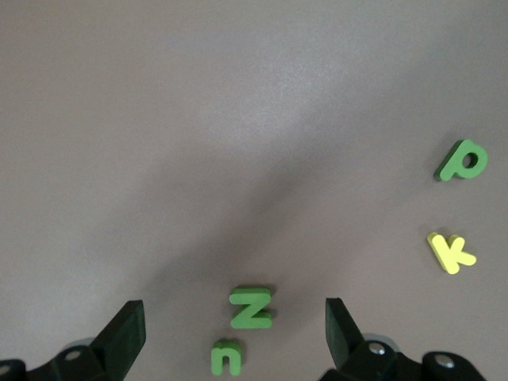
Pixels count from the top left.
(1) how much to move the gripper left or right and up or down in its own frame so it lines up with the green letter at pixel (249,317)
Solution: It's 0.3 inches right and 1.8 inches down.
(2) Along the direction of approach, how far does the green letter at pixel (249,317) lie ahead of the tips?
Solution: Looks like 2.6 inches.
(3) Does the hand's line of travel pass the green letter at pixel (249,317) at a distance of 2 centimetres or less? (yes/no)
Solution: no
